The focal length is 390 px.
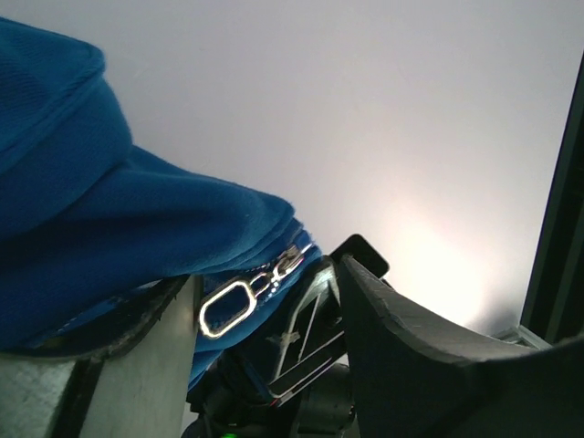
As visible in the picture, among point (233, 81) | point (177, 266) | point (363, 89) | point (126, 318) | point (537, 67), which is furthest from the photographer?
point (537, 67)

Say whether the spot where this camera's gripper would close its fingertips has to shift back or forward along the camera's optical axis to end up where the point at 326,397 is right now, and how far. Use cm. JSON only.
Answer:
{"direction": "forward", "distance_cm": 15.2}

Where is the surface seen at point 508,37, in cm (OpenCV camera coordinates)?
(33.0, -27.7, 60.8)

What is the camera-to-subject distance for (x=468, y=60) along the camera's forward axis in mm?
595

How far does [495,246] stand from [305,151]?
0.482 m

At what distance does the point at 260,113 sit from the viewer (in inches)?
19.84

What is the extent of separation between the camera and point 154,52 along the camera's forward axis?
43.0cm

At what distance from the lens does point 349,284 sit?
0.131 m

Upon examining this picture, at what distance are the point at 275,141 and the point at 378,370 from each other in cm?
45.4

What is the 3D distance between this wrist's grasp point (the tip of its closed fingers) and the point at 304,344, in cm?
9.0

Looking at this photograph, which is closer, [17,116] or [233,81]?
[17,116]

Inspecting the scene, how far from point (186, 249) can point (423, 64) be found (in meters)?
0.550

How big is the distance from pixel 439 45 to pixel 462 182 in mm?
237

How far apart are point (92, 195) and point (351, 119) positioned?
1.583 ft

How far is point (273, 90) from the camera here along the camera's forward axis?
498mm

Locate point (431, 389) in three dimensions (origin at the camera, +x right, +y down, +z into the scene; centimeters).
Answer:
(2.2, 2.8, 6.4)

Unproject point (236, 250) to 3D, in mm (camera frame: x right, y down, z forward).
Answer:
(-19, 11, 131)

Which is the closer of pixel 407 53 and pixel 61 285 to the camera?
pixel 61 285

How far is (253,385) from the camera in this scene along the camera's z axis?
22.5 centimetres

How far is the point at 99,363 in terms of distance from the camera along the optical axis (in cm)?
6.0

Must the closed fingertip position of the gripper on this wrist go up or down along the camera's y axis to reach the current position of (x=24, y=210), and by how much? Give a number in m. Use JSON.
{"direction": "up", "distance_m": 0.020}

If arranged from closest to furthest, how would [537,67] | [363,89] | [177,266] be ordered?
1. [177,266]
2. [363,89]
3. [537,67]

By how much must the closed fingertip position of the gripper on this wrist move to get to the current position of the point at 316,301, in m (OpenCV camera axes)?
(0.021, 0.025, 0.056)

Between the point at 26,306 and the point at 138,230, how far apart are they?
3.5 centimetres

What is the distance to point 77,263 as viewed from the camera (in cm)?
10.9

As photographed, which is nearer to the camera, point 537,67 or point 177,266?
point 177,266

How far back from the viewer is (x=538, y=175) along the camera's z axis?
76.0 cm
